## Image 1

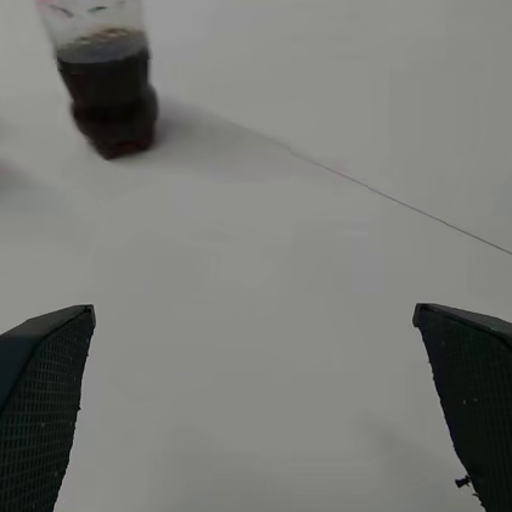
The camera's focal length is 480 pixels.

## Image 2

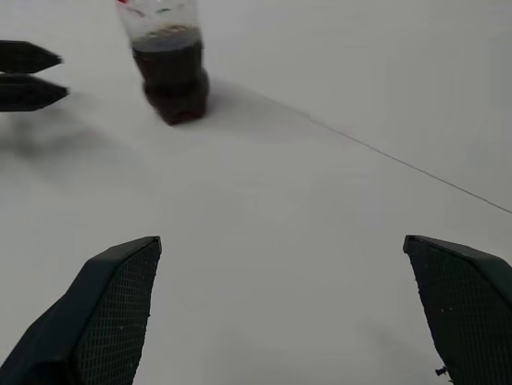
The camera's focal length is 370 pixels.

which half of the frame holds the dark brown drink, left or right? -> left
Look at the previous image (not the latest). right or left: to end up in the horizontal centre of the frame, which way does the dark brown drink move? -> right
